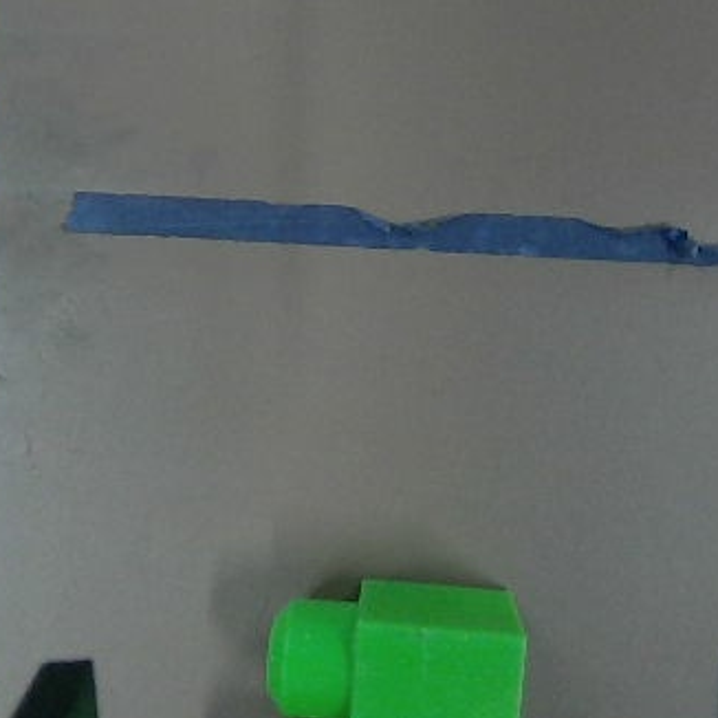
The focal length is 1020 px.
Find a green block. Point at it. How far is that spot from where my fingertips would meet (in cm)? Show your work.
Where the fingertips would meet: at (403, 679), depth ≈ 16.0 cm
Green block: at (408, 672), depth ≈ 22.7 cm
Forward = object depth − fingertip depth = 22.7 − 16.0 = 6.7 cm
Right of the fingertips ≈ 0.6 cm
Down from the fingertips ≈ 2.3 cm
Straight-line distance = √(forward² + right² + down²) = √(6.7² + 0.6² + 2.3²) = 7.1 cm
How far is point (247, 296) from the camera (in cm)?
25.8
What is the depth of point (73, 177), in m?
0.258
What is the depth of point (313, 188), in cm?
25.5
